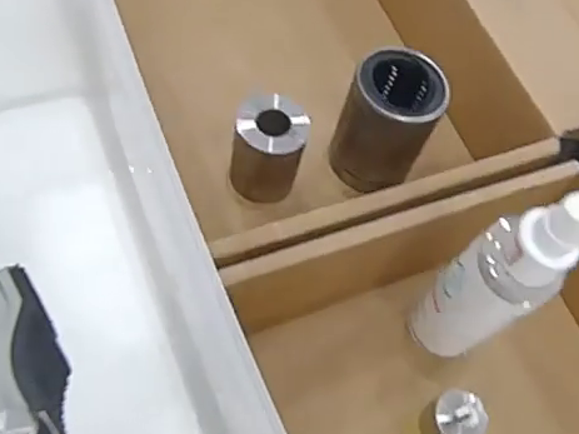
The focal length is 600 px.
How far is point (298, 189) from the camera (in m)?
0.352
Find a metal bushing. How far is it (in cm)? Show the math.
Location: (375, 116)
Edges: (345, 100), (426, 140)
Size in pixels = √((426 - 345)² + (140 - 100)²) = 90 px
Real size ≈ 4.8 cm
Depth = focal length × real size / size in pixels = 600 × 4.8 / 90 = 32.0 cm
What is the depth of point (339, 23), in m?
0.418
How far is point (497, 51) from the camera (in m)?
0.354
